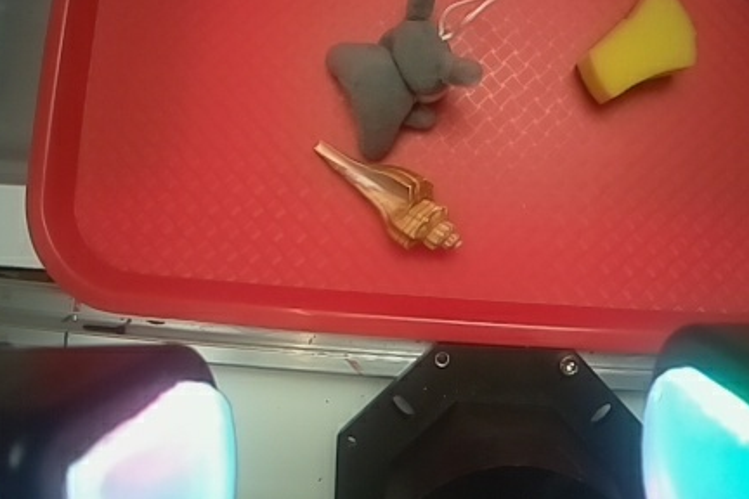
**Question:** Is the width of the green sponge larger than 20 mm?
**Answer:** yes

**Question:** With the tan seashell as the goal, is the required motion of the green sponge to the left or to the right in the image?
**Answer:** left

**Question:** To get to the grey plush bunny in this view, which way must the green sponge slide, left or right?
**Answer:** left

**Question:** Toward the tan seashell in the image: is the green sponge moved up or down?
**Answer:** down

**Question:** Considering only the image's vertical axis, to reach the grey plush bunny, which way does the tan seashell need to move?
**Answer:** up

